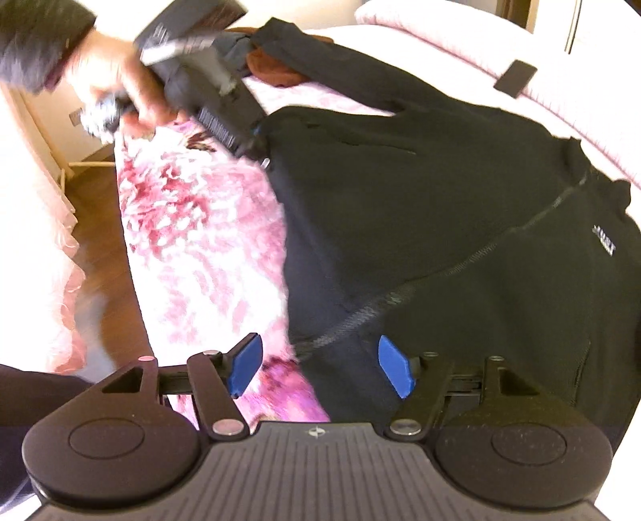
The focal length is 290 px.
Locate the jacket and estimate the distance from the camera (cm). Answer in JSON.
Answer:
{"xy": [460, 209], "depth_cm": 30.2}

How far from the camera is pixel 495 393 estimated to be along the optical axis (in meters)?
0.062

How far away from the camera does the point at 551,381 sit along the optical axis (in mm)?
192

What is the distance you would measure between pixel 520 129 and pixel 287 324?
0.542 metres

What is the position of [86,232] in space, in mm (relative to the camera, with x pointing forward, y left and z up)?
(1069, 1053, 172)

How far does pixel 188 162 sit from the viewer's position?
359 mm

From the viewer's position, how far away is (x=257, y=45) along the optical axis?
499mm

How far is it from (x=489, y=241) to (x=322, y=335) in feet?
0.682

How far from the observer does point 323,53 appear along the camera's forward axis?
470 mm

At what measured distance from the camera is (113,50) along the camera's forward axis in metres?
0.152

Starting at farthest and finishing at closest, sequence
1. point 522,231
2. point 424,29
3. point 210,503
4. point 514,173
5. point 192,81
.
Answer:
point 424,29 > point 514,173 > point 522,231 > point 192,81 > point 210,503

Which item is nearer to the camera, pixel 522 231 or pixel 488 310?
pixel 488 310

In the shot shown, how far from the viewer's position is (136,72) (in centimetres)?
16.4

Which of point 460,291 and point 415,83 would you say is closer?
point 460,291

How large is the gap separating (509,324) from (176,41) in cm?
35.4

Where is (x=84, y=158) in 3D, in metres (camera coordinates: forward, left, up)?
(1.223, 1.309, 0.627)

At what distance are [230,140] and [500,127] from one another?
1.590 feet

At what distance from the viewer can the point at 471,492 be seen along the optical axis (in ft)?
0.115
